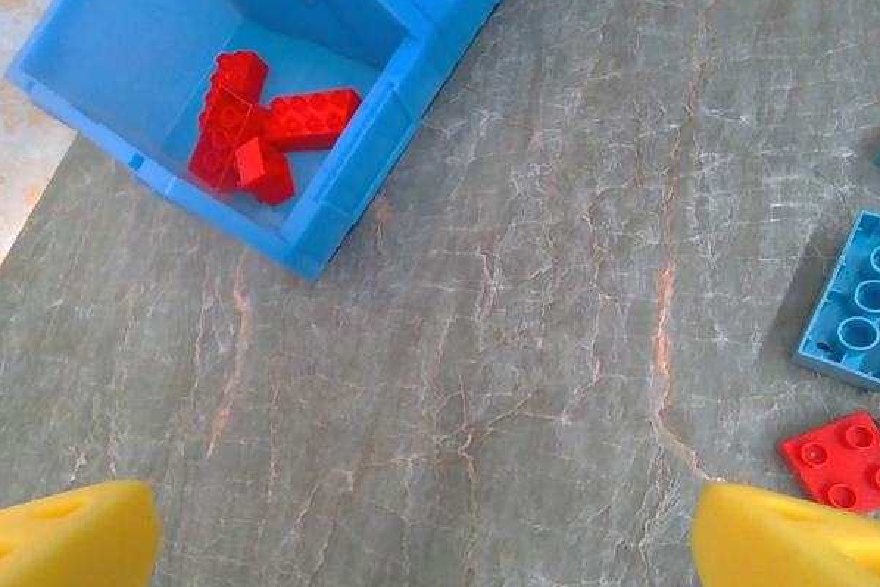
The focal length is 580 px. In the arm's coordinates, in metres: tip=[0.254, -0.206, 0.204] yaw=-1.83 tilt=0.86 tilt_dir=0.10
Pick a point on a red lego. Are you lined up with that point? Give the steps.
Red lego: at (842, 461)
Going straight down, the gripper lands at: (591, 498)
Error right in the image ~ 0.095 m
Error up in the image ~ 0.013 m
Image right, in the arm's axes = (cos(yaw), sin(yaw)) = (cos(-1.83), sin(-1.83)) = (-0.256, -0.967)
Image up, in the arm's axes = (-sin(yaw), cos(yaw)) = (0.967, -0.256)
Move = error right * image right + error up * image up = 0.095 * (-0.256, -0.967) + 0.013 * (0.967, -0.256) = (-0.012, -0.095) m
Target = tip + move = (0.254, -0.206) + (-0.012, -0.095) = (0.242, -0.301) m
Distance to move = sqrt((-0.012)**2 + (-0.095)**2) = 0.096 m
Lined up (within 0.02 m)? 0.096 >= 0.02, so no
